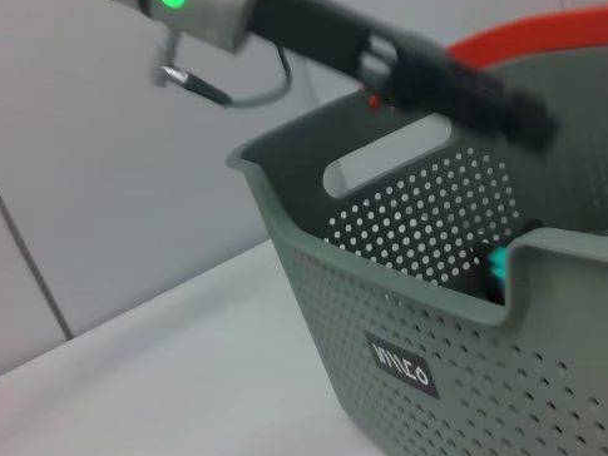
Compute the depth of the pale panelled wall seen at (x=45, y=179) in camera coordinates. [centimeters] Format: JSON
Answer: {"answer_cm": 80.6}
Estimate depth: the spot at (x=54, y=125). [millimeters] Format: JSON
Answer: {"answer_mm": 798}
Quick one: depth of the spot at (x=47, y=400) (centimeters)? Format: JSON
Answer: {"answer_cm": 72.1}
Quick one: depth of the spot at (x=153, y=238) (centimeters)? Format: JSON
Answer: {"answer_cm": 87.0}
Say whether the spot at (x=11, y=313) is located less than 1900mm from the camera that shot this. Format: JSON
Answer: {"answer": true}
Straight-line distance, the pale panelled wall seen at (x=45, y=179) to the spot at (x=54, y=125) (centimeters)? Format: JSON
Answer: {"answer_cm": 5.8}
